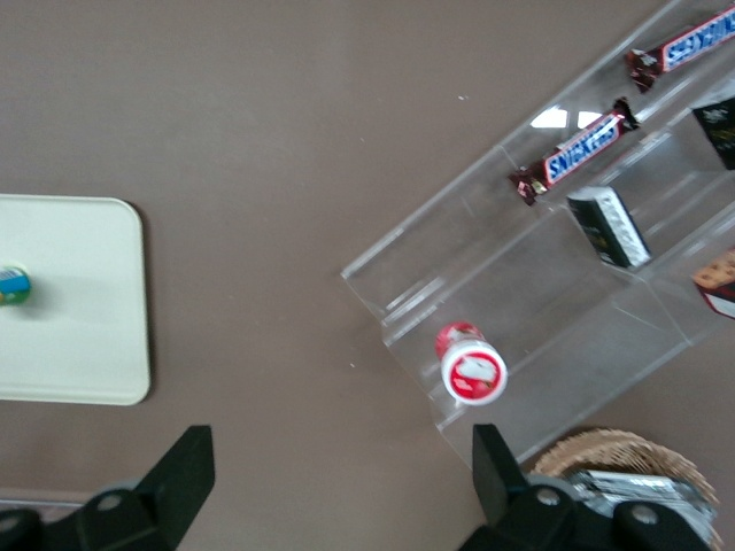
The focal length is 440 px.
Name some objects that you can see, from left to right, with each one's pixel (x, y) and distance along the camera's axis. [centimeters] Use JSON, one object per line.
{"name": "blue green can", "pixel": [15, 285], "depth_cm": 53.7}
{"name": "white tray", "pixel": [79, 335], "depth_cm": 56.7}
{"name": "red white bottle", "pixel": [473, 371], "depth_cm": 38.3}
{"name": "chocolate candy bar", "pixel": [532, 180], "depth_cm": 48.0}
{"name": "clear plastic tray", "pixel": [565, 249], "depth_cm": 53.0}
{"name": "black package", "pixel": [602, 215], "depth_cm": 38.5}
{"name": "woven basket", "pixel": [618, 451], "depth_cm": 54.1}
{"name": "chocolate candy bar", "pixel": [644, 67], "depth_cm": 45.5}

